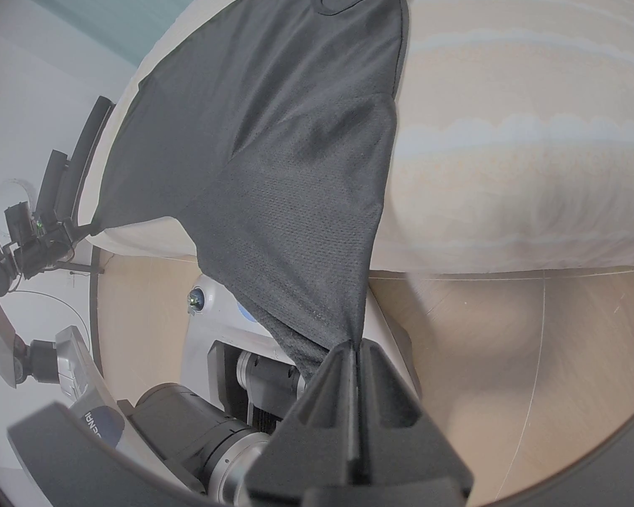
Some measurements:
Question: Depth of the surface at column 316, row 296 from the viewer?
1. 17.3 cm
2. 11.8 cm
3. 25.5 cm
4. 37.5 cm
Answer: 2

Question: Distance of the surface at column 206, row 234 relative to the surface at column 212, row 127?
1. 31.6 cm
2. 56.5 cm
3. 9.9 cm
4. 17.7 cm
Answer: 3

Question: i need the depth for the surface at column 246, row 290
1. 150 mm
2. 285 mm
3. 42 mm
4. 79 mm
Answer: 1

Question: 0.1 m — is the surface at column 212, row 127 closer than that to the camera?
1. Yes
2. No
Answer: 2

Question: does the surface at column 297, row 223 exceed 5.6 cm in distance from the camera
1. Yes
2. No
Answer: 1

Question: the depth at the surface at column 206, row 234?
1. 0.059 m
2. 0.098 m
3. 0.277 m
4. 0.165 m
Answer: 4

